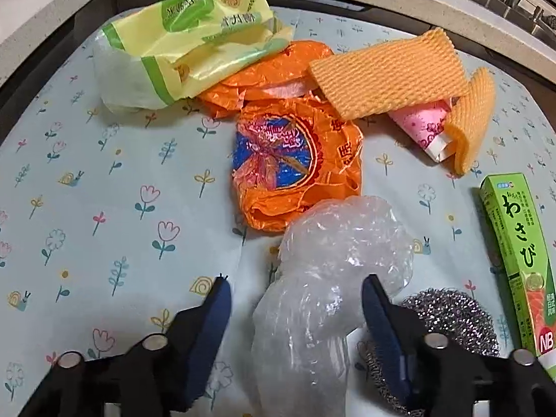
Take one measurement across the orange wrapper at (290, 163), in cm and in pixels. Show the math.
Physical size ≈ 8.2 cm
Edges: (234, 170), (359, 155)
Size in the image = √((359 - 234)² + (170 - 155)²) = 126 px
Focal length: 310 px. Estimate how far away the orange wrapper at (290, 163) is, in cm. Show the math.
Depth = focal length × physical size / size in the image = 310 × 8.2 / 126 = 20.2 cm
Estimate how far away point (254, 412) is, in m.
0.131
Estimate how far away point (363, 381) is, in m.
0.145
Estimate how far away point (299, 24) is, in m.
0.351
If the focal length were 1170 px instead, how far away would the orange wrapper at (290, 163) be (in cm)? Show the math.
Depth = focal length × physical size / size in the image = 1170 × 8.2 / 126 = 76.1 cm
